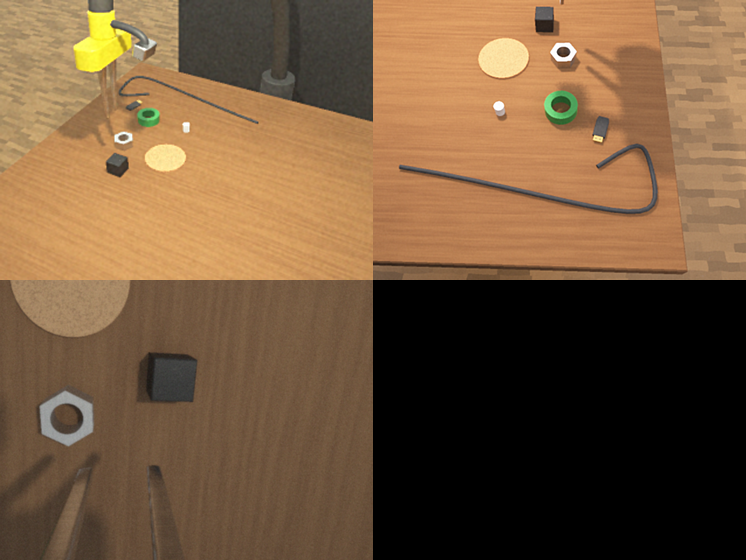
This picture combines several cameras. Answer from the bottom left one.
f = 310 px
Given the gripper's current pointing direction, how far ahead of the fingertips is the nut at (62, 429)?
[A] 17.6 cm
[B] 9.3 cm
B
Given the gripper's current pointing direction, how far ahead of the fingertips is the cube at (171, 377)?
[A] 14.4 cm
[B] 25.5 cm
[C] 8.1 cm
C
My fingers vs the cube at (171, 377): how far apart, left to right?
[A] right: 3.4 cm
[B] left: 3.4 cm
A
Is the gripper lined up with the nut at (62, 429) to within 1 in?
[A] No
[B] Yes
A
